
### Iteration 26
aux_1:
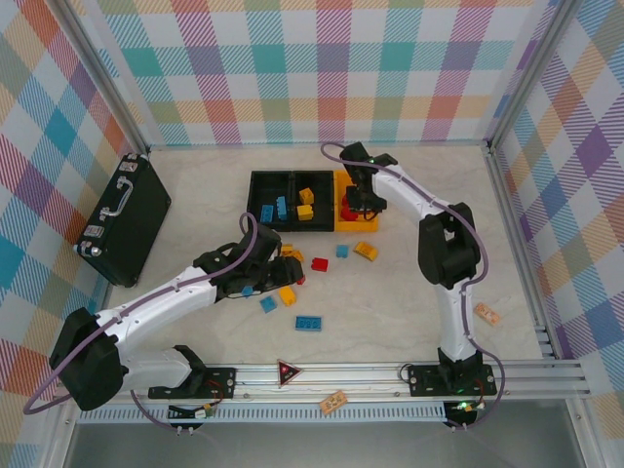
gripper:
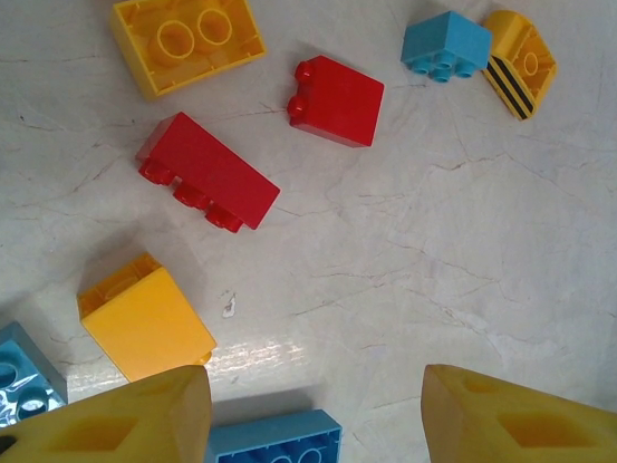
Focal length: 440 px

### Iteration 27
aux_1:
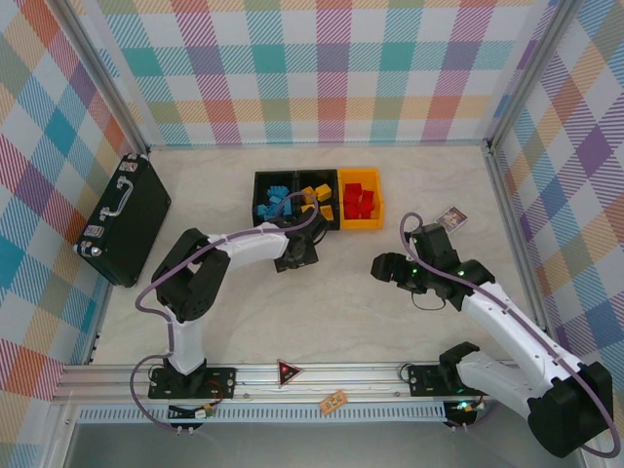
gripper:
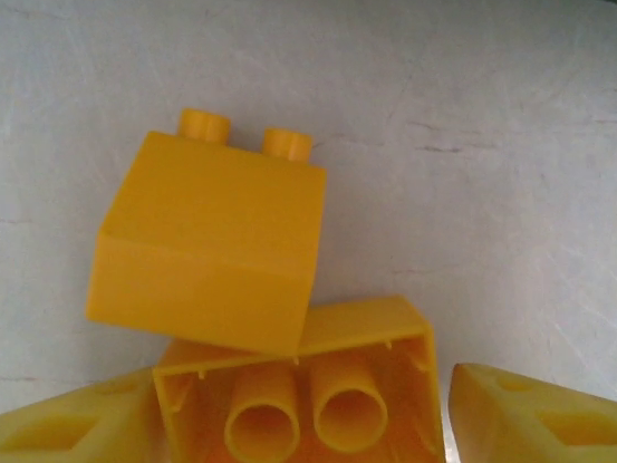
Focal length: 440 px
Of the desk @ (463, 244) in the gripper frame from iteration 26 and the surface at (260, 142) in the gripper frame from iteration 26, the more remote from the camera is the desk @ (463, 244) in the gripper frame from iteration 26.
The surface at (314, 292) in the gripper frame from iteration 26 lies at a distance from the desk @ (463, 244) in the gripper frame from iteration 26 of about 11 centimetres.
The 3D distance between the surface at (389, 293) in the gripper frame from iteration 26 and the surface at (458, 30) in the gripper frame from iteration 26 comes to 14 centimetres.
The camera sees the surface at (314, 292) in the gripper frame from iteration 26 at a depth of 22 centimetres.
